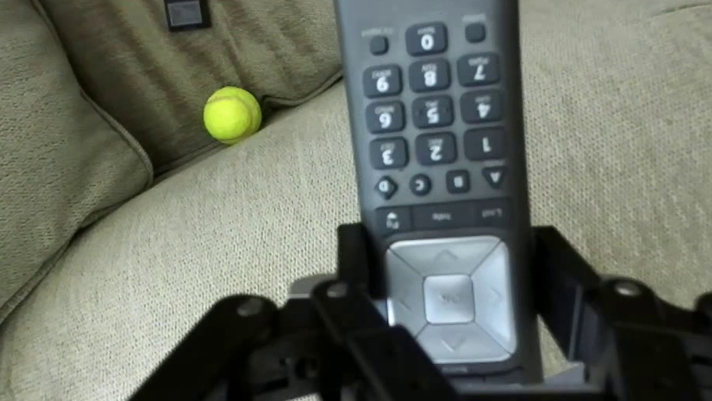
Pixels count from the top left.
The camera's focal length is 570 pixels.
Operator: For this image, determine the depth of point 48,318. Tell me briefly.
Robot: 46.4 cm.
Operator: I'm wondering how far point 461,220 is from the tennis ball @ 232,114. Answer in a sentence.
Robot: That's roughly 50.2 cm.
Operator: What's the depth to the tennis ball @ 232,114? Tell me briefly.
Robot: Approximately 61.4 cm.
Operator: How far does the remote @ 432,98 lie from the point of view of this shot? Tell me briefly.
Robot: Approximately 14.6 cm.
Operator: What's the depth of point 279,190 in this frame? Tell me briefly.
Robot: Estimated at 44.2 cm.
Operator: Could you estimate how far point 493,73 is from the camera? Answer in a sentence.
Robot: Its depth is about 14.4 cm.
